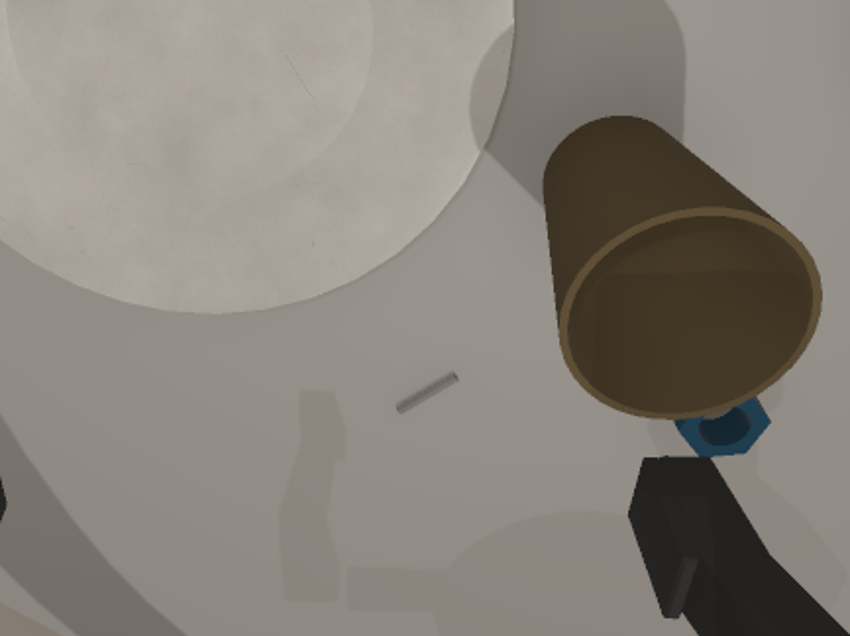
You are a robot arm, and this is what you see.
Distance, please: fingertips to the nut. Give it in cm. 39.1
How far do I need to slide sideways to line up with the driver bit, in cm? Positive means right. +5.5
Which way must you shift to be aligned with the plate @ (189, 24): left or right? left
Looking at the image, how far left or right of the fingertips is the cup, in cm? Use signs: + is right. +14.9
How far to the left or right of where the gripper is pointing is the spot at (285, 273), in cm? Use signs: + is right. -1.7
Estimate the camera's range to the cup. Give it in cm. 39.5
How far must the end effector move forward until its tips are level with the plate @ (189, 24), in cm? 27.3
